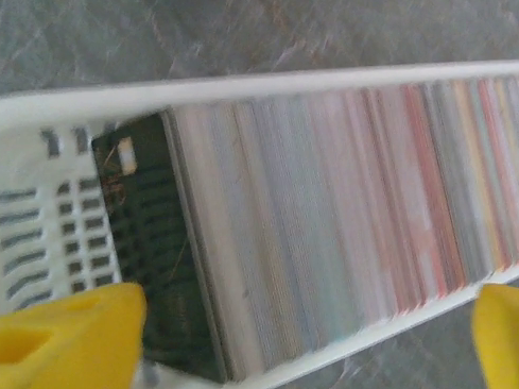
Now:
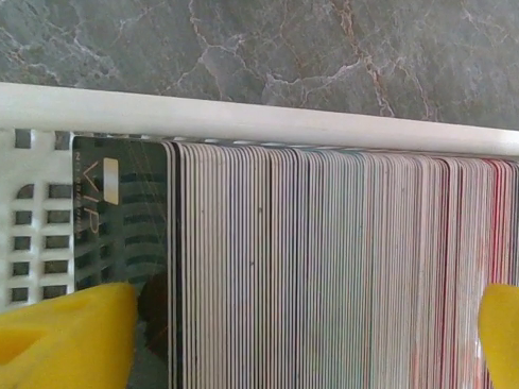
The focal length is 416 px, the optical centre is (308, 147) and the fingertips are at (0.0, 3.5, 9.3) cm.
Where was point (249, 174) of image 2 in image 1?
[222, 119]
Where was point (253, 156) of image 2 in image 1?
[221, 107]
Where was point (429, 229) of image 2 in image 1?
[363, 138]
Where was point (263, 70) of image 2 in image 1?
[222, 65]
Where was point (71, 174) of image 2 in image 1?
[95, 169]
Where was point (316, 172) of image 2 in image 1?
[269, 110]
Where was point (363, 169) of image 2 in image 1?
[303, 104]
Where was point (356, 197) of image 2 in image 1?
[302, 123]
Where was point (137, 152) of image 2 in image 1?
[142, 126]
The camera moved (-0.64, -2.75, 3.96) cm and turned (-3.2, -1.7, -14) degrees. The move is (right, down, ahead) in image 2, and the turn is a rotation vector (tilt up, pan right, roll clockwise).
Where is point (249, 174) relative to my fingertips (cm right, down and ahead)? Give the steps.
Match in image 1: (222, 119)
Lens distortion: small
Corrected for the turn = (222, 119) rotated by (3.2, 1.7, 14) degrees = (246, 77)
Disparity in y = 77 - 174 = -97 px
Pixels from centre = 77 - 147 = -70 px
Depth = (focal length * move down - pixels from centre * move ahead) / disparity = (416 * (-2.75) - (-70) * 3.96) / (-97) = (-1144 - (-277.2)) / (-97) = -866.8 / (-97) = 8.9 cm
Right of the camera = (x - centre x) * depth / focal length = (249 - 308) * 8.9 / 416 = -1.3 cm
Down from the camera = (y - centre y) * depth / focal length = (174 - 147) * 8.9 / 416 = 0.6 cm
From the fingertips = (right, down, depth) - fingertips = (-1.3, 0.6, 8.9) - (0.0, 3.5, 9.3) = (-1.3, -2.9, -0.4) cm
Between the fingers? no
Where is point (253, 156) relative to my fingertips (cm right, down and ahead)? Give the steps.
Match in image 1: (221, 107)
Lens distortion: small
Corrected for the turn = (221, 107) rotated by (3.2, 1.7, 14) degrees = (248, 65)
Disparity in y = 65 - 156 = -91 px
Pixels from centre = 65 - 147 = -82 px
Depth = (focal length * move down - pixels from centre * move ahead) / disparity = (416 * (-2.75) - (-82) * 3.96) / (-91) = (-1144 - (-324.72)) / (-91) = -819.28 / (-91) = 9.0 cm
Right of the camera = (x - centre x) * depth / focal length = (253 - 308) * 9.0 / 416 = -1.2 cm
Down from the camera = (y - centre y) * depth / focal length = (156 - 147) * 9.0 / 416 = 0.2 cm
From the fingertips = (right, down, depth) - fingertips = (-1.2, 0.2, 9.0) - (0.0, 3.5, 9.3) = (-1.2, -3.3, -0.3) cm
Between the fingers? no
